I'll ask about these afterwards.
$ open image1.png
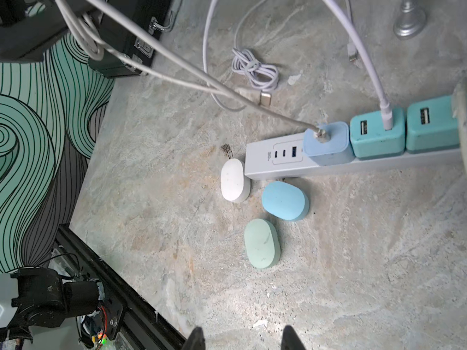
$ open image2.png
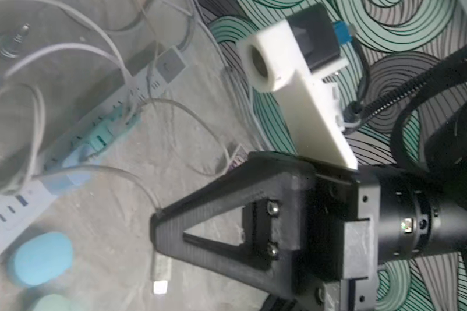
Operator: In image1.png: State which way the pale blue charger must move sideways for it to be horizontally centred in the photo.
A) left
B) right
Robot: A) left
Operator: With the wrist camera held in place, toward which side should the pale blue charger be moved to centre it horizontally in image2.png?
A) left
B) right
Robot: B) right
